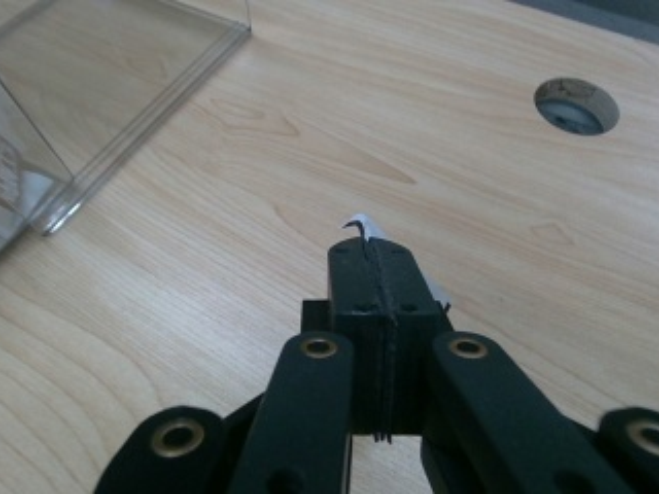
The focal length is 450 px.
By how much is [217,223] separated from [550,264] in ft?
0.540

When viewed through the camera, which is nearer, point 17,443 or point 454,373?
point 454,373

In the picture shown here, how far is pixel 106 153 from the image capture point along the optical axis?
24.5 cm

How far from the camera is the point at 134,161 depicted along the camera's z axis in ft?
0.806

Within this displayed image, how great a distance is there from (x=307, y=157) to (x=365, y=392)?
183 millimetres

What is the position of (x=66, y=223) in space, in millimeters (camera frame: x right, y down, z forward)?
(-133, -12, 225)

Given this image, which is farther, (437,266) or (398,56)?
(398,56)

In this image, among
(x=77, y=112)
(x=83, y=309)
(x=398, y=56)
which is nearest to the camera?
(x=83, y=309)

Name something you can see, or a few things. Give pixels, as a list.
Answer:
- white packet (359, 223)

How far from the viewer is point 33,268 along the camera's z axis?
0.698 feet

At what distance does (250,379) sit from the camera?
0.188m

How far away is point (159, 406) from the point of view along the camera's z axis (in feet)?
0.598

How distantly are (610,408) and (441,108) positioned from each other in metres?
0.178

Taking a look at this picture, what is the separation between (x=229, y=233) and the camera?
0.223 metres

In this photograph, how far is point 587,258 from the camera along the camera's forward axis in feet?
0.712

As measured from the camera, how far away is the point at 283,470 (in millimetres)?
50

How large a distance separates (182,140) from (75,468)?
0.168 metres

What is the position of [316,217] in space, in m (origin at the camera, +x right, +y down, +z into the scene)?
(-0.007, -0.015, 0.228)
